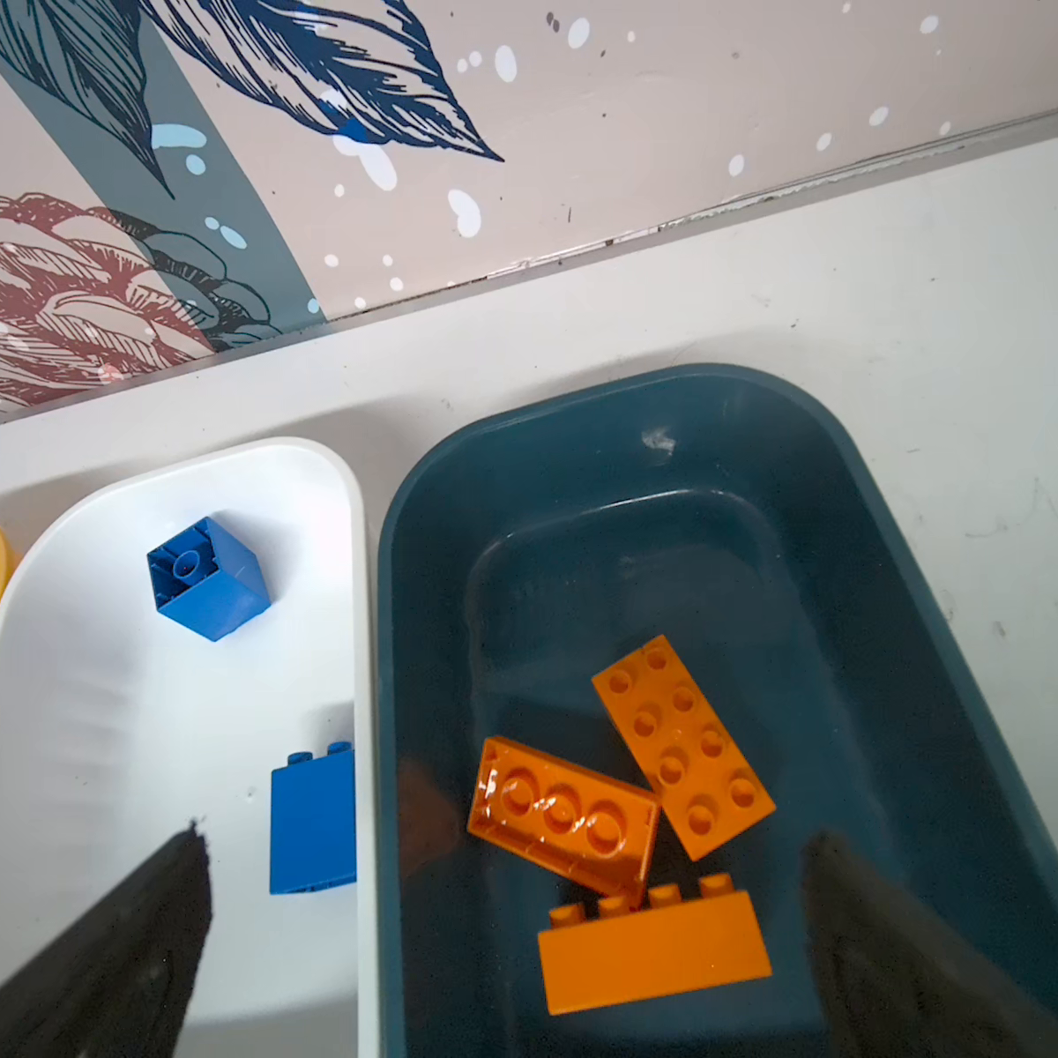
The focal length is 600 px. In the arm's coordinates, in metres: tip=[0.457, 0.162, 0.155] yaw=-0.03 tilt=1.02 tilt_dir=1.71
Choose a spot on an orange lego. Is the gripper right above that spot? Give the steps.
Orange lego: pixel (717, 802)
Where the gripper would land: (597, 876)
Error right in the image ≈ 0.041 m
Error up in the image ≈ 0.019 m
Image right, in the arm's axes = (cos(yaw), sin(yaw)) = (cos(-0.03), sin(-0.03)) = (1.000, -0.030)
Image up, in the arm's axes = (-sin(yaw), cos(yaw)) = (0.030, 1.000)
Move = error right × image right + error up × image up = 0.041 × (1.000, -0.030) + 0.019 × (0.030, 1.000) = (0.042, 0.018) m
Target = tip + move = (0.457, 0.162) + (0.042, 0.018) = (0.499, 0.180) m
Distance to move = √(0.042² + 0.018²) = 0.046 m
Lined up (within 0.02 m)? 0.046 ≥ 0.02, so no
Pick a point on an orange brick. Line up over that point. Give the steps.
Orange brick: pixel (670, 949)
Where the gripper would land: (597, 876)
Error right in the image ≈ 0.022 m
Error up in the image ≈ -0.017 m
Image right, in the arm's axes = (cos(yaw), sin(yaw)) = (cos(-0.03), sin(-0.03)) = (1.000, -0.030)
Image up, in the arm's axes = (-sin(yaw), cos(yaw)) = (0.030, 1.000)
Move = error right × image right + error up × image up = 0.022 × (1.000, -0.030) + (-0.017) × (0.030, 1.000) = (0.021, -0.018) m
Target = tip + move = (0.457, 0.162) + (0.021, -0.018) = (0.478, 0.144) m
Distance to move = √(0.021² + (-0.018)²) = 0.028 m
Lined up already (within 0.02 m)? 0.028 ≥ 0.02, so no
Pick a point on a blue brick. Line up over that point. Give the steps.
Blue brick: pixel (311, 828)
Where the gripper would land: (597, 876)
Error right in the image ≈ -0.096 m
Error up in the image ≈ 0.015 m
Image right, in the arm's axes = (cos(yaw), sin(yaw)) = (cos(-0.03), sin(-0.03)) = (1.000, -0.030)
Image up, in the arm's axes = (-sin(yaw), cos(yaw)) = (0.030, 1.000)
Move = error right × image right + error up × image up = -0.096 × (1.000, -0.030) + 0.015 × (0.030, 1.000) = (-0.096, 0.018) m
Target = tip + move = (0.457, 0.162) + (-0.096, 0.018) = (0.361, 0.180) m
Distance to move = √((-0.096)² + 0.018²) = 0.098 m
Lined up already (within 0.02 m)? 0.098 ≥ 0.02, so no
